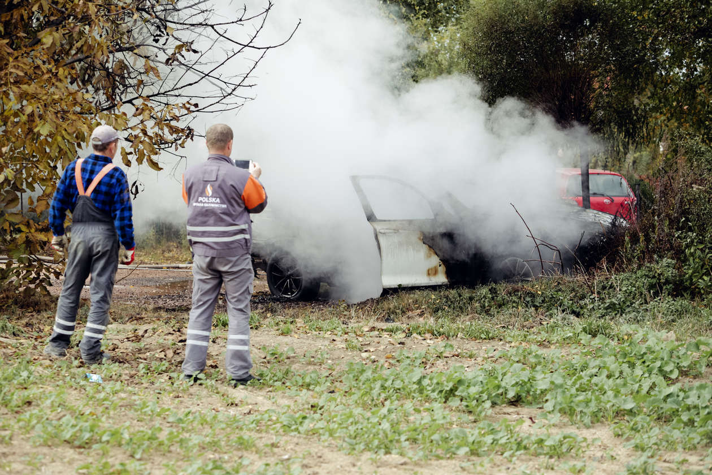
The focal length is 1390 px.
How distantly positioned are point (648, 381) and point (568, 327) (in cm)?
396

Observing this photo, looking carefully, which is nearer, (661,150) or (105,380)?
(105,380)

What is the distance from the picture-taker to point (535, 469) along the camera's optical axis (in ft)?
21.3

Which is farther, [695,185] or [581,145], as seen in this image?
[581,145]

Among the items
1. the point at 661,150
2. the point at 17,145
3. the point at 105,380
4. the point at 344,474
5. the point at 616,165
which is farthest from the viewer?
the point at 616,165

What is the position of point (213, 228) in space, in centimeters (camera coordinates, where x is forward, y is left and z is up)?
(929, 95, 6)

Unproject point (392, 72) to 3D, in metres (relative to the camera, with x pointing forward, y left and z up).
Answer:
(21.02, -0.55, 2.49)

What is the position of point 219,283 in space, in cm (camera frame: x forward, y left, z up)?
(958, 94, -31)

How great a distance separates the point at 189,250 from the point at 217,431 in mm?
25518

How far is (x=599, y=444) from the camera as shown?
24.0 feet

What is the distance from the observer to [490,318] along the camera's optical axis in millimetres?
13961

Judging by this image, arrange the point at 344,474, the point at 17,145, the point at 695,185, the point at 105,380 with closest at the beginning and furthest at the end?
the point at 344,474, the point at 105,380, the point at 17,145, the point at 695,185

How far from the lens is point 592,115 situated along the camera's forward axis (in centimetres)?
2111

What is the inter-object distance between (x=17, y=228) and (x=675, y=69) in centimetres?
1068

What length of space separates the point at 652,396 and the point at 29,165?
6.95m

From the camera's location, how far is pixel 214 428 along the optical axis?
7102mm

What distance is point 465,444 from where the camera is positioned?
22.9 ft

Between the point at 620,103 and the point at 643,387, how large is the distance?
12989mm

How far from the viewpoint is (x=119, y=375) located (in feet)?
30.9

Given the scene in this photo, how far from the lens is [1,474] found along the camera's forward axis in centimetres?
569

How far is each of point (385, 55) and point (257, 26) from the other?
2366 millimetres

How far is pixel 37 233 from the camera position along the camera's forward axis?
1362 centimetres

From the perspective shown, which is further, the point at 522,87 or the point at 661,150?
the point at 661,150
